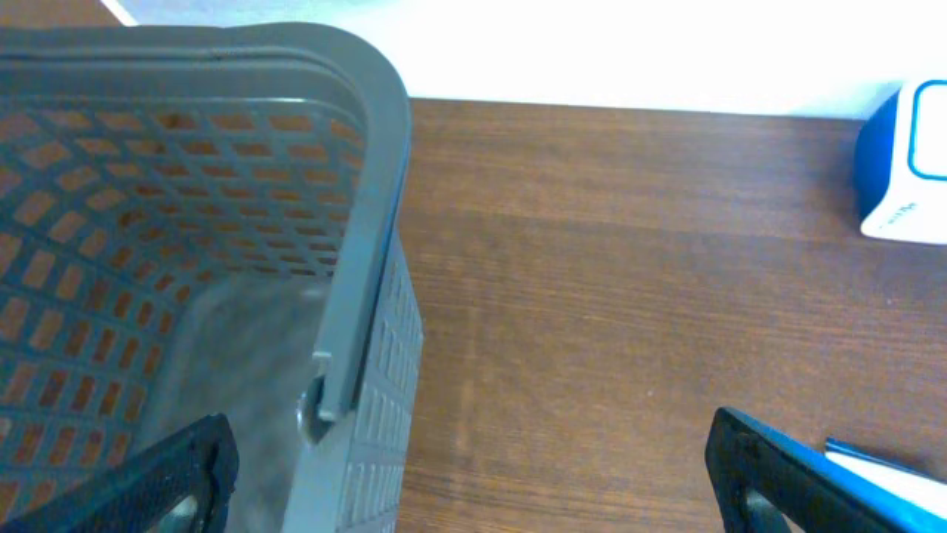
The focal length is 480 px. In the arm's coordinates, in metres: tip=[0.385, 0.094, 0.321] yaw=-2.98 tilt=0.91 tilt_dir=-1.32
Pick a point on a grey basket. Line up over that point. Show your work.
Grey basket: pixel (204, 142)
Going straight down, the gripper lands at: (518, 483)
Error right in the image ≈ -0.202 m
Error up in the image ≈ 0.204 m
Image right, in the arm's axes = (cos(yaw), sin(yaw)) = (cos(-2.98), sin(-2.98)) = (-0.987, -0.161)
Image up, in the arm's axes = (-sin(yaw), cos(yaw)) = (0.161, -0.987)
Move = error right × image right + error up × image up = -0.202 × (-0.987, -0.161) + 0.204 × (0.161, -0.987) = (0.232, -0.169) m
Target = tip + move = (0.385, 0.094) + (0.232, -0.169) = (0.617, -0.075) m
Distance to move = √(0.232² + (-0.169)²) = 0.287 m
Lined up to begin with (within 0.02 m)? 0.287 ≥ 0.02, so no
